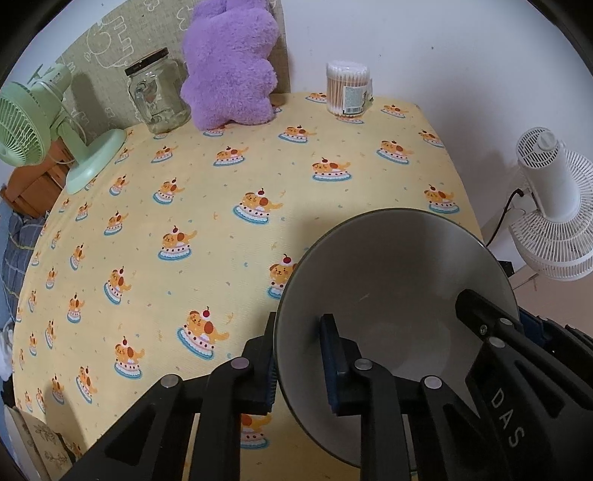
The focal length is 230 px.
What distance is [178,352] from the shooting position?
0.145 metres

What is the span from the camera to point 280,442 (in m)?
0.109

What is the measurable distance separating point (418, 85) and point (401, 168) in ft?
0.717

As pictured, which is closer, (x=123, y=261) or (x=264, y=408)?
(x=264, y=408)

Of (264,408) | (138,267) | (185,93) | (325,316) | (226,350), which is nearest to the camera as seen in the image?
(264,408)

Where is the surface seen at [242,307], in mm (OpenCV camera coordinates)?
(-39, 48, 160)

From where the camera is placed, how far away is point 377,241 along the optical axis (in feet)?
0.399

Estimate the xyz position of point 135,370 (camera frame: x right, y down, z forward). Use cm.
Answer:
(-13.6, 10.5, 13.6)

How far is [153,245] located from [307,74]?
1.080ft

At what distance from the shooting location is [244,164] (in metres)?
0.236

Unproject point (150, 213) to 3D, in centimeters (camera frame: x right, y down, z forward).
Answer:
(-15.9, -3.2, 21.7)

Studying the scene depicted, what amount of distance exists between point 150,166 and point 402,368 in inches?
14.06

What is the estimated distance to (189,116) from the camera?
31.3 cm

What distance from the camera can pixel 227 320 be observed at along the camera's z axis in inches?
6.14

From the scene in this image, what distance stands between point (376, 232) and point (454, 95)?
1.257ft

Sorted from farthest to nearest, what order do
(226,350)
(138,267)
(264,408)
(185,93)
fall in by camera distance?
1. (185,93)
2. (138,267)
3. (226,350)
4. (264,408)

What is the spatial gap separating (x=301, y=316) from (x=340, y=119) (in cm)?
26.3

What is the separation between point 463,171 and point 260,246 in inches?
19.70

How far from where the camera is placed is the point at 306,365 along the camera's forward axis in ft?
0.322

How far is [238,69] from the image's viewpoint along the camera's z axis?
0.688 ft

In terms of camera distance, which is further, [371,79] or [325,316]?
[371,79]

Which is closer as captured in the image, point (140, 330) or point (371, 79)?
point (140, 330)

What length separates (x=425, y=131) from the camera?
0.845ft
